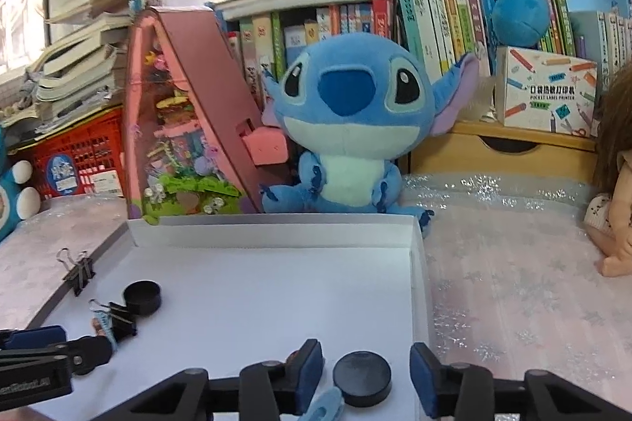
- farther one between the black clip @ column 81, row 272 and the black disc @ column 361, row 373: black clip
- the black disc @ column 361, row 373 physical width (centimeters): 3.2
- lens-to-light blue clip @ column 324, row 409 distance (centimeters): 17.7
